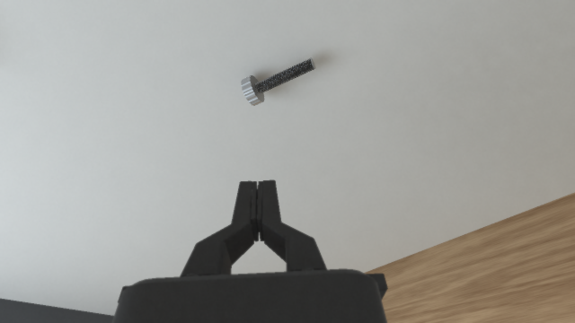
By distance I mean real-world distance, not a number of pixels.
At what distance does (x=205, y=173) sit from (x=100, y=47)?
132 millimetres

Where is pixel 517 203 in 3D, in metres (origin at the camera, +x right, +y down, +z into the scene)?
(0.259, 0.047, 0.340)

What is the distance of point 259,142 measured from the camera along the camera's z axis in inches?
10.00

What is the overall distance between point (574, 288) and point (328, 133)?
447mm

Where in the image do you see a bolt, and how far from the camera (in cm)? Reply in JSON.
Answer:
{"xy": [258, 89], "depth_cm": 19.9}

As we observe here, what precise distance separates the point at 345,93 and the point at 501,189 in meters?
0.223

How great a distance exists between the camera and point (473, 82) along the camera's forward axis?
0.217m

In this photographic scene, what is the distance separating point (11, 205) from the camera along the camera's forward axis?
311 millimetres

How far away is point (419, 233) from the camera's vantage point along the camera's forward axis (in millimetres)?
387

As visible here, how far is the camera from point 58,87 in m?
0.208

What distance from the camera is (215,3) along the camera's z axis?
0.170 metres

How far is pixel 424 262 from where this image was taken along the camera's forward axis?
1.929ft

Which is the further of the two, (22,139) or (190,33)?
(22,139)

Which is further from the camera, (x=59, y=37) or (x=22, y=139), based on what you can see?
(x=22, y=139)

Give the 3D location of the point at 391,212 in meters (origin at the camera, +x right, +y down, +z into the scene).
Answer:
(0.118, 0.058, 0.345)

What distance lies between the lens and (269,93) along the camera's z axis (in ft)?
0.714

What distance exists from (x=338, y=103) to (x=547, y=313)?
465mm

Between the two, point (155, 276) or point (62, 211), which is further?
point (155, 276)
